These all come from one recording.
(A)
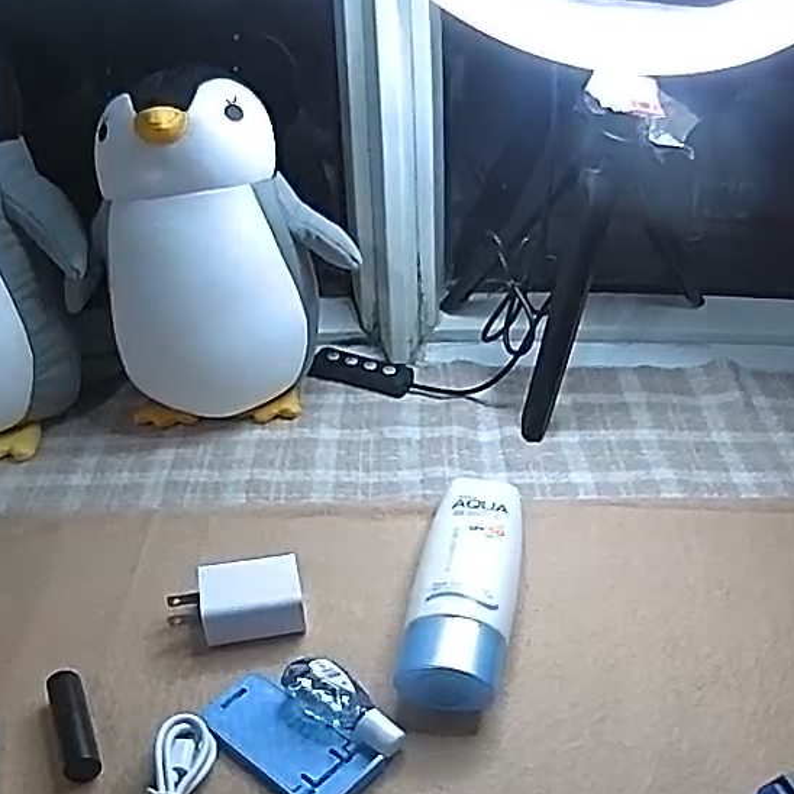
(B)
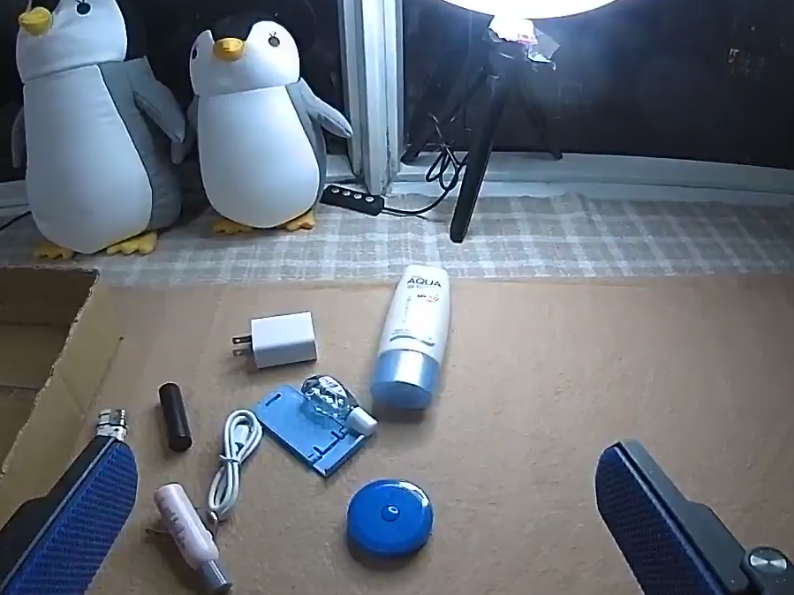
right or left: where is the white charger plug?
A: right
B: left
B
